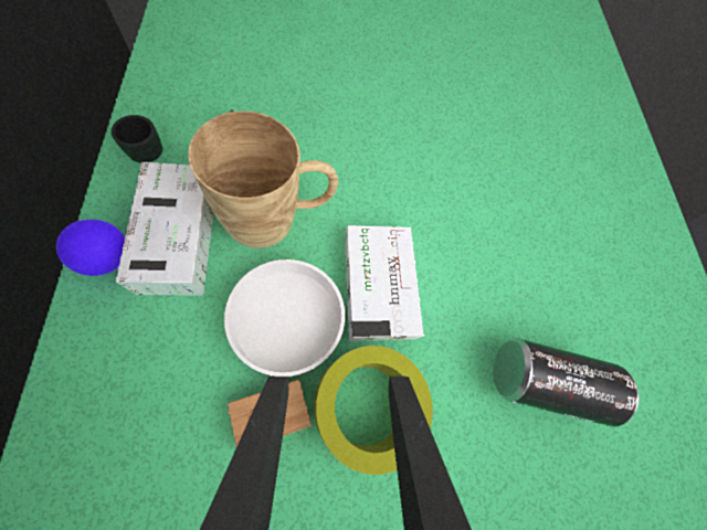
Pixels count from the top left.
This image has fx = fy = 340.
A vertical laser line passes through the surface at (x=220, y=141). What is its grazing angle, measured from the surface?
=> 1 degree.
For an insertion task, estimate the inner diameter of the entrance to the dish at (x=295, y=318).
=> 0.113 meters.
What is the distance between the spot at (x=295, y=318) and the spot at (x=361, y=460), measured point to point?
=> 0.152 meters.
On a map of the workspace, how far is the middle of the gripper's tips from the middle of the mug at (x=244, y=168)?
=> 0.207 meters.
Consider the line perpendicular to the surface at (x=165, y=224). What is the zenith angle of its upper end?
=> 0 degrees.
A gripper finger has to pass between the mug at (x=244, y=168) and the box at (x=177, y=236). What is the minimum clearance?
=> 0.008 meters.
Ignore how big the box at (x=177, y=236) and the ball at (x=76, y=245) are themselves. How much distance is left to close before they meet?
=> 0.007 meters.
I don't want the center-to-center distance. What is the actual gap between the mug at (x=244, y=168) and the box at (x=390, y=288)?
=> 0.036 meters.
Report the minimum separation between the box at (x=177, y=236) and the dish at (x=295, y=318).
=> 0.034 meters.
